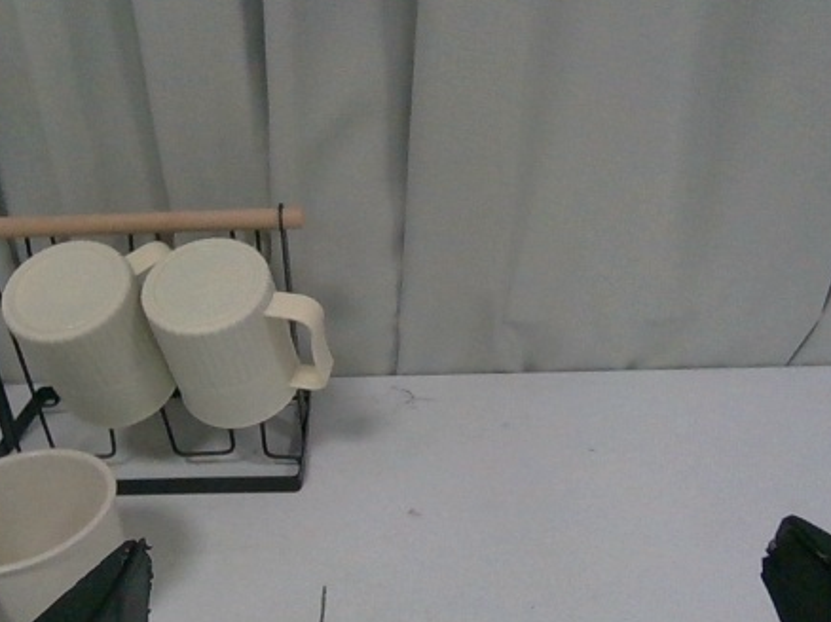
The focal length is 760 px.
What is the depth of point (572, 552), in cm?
45.8
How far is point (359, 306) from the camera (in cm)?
59.0
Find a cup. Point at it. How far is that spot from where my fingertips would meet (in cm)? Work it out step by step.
Where the fingertips would meet: pixel (426, 544), depth ~ 10.0 cm
Cup: pixel (217, 310), depth ~ 41.6 cm
Forward = object depth - fingertip depth = 41.6 - 10.0 = 31.6 cm
Right of the fingertips ~ -9.0 cm
Down from the fingertips ~ -5.8 cm
Total distance = sqrt(forward**2 + right**2 + down**2) = sqrt(31.6**2 + (-9.0)**2 + (-5.8)**2) = 33.4 cm
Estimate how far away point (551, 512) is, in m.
0.49
